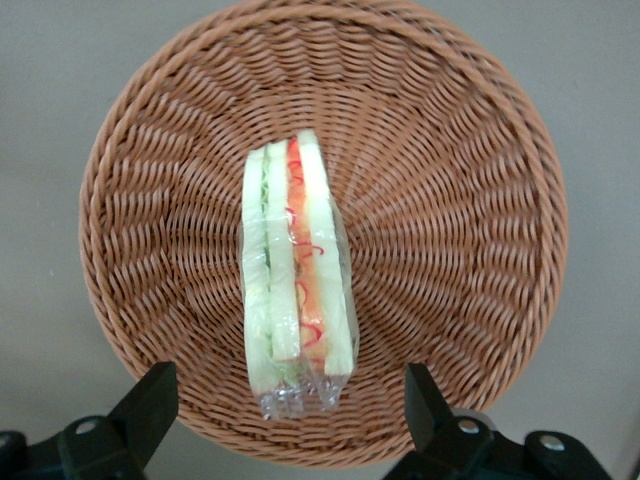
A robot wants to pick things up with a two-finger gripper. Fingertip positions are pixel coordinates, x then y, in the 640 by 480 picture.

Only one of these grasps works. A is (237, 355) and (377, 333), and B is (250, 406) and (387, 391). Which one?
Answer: A

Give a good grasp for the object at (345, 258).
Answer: [[235, 331], [370, 301]]

